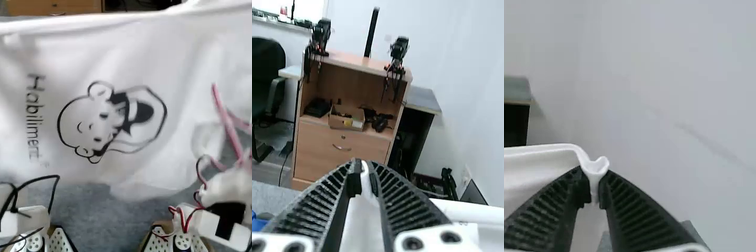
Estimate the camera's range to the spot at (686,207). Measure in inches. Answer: ~28.1 in
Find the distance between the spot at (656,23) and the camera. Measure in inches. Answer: ~33.8 in
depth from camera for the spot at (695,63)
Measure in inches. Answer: ~28.1 in
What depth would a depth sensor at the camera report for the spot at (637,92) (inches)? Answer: ~37.0 in
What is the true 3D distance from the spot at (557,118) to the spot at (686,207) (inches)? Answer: ~46.4 in
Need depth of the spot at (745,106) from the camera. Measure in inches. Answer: ~23.0 in
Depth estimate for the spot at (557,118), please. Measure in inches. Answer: ~66.7 in
